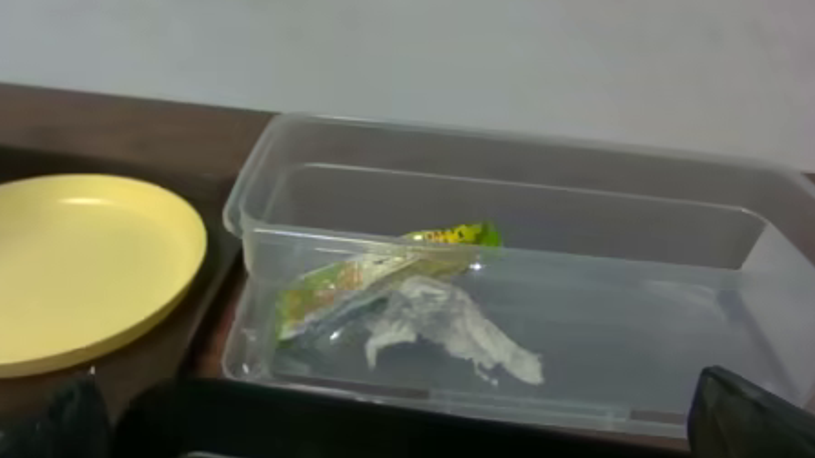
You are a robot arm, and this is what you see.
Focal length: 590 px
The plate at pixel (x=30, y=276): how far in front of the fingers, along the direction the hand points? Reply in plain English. The plate at pixel (x=30, y=276): 233 mm.
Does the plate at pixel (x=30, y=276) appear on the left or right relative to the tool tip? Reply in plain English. Easy: left.
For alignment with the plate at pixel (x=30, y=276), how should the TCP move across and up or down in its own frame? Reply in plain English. Move 217 mm to the left and 114 mm down.
